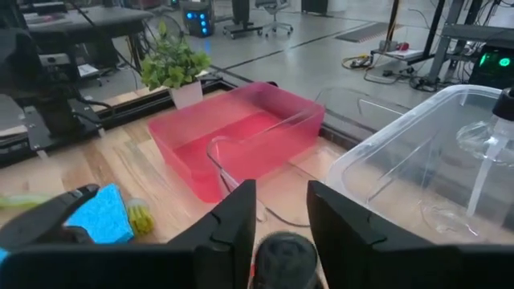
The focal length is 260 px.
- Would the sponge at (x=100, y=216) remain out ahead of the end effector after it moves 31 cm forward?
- Nope
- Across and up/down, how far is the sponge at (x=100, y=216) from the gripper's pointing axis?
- Move the gripper 19 cm to the left and 13 cm down.
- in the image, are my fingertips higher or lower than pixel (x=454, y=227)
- The fingertips are higher in the image.
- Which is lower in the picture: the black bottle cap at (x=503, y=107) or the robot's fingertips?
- The robot's fingertips are lower in the picture.
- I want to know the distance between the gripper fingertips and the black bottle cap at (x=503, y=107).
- I'd put it at 24 cm.
